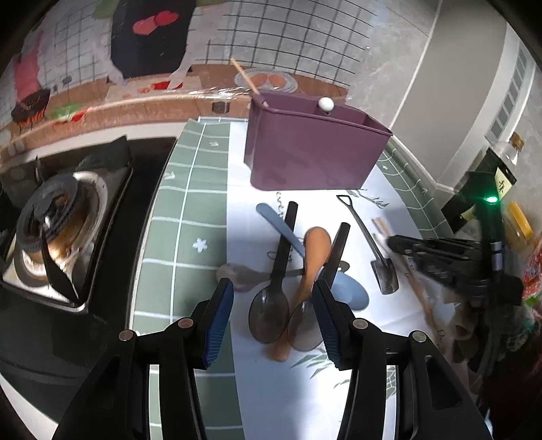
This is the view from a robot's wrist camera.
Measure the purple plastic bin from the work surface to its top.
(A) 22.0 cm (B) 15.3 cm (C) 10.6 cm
C

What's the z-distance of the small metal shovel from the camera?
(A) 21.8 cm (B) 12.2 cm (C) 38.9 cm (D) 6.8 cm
A

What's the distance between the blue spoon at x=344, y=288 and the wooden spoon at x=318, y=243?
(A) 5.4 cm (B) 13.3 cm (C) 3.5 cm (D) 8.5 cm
A

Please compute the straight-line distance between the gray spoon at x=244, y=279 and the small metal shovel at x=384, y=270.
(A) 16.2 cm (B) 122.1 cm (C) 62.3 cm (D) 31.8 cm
A

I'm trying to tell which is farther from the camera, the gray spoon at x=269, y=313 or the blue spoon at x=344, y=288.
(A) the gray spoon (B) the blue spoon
B

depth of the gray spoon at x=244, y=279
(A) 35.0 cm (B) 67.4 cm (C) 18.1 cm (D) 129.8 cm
C

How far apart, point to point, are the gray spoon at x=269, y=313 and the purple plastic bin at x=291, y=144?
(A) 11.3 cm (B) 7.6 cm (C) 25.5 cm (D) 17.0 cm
D

